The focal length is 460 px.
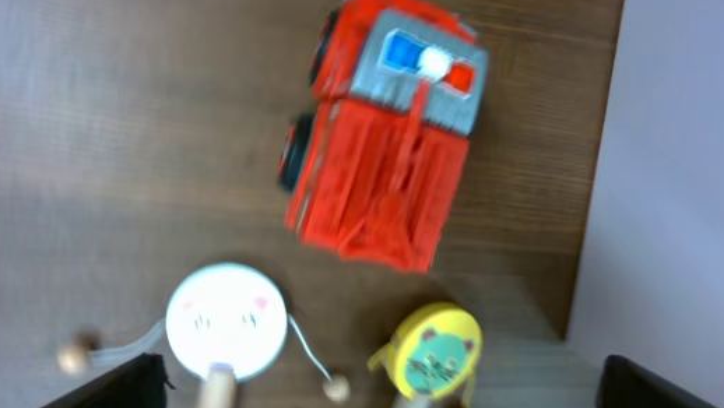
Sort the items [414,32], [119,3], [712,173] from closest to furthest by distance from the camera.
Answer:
[414,32]
[712,173]
[119,3]

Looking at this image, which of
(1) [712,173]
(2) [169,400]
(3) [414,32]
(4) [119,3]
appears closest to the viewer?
(3) [414,32]

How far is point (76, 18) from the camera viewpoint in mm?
184

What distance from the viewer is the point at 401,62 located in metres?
0.137

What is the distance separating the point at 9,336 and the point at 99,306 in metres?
0.036

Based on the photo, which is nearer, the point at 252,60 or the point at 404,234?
the point at 404,234

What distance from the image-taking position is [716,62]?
16.9 cm

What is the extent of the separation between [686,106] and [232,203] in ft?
0.644

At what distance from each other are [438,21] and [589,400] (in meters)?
0.229

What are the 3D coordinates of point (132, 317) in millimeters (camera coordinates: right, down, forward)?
(-100, 50, 200)

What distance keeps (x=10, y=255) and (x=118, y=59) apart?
91 millimetres

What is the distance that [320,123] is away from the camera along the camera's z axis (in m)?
0.152

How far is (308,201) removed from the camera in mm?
143

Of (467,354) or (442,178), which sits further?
(467,354)

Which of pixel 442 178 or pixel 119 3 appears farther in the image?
pixel 119 3

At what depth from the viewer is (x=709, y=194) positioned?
0.166m

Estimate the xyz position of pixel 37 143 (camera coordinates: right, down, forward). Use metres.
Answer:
(-0.129, -0.024, 0.187)

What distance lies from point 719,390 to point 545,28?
0.560ft

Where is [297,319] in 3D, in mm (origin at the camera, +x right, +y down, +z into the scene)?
(-30, 54, 214)

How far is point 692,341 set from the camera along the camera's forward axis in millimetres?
166

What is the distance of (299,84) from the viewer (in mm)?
202

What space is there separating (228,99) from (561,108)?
16.0cm

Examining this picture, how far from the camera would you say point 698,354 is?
6.42 inches
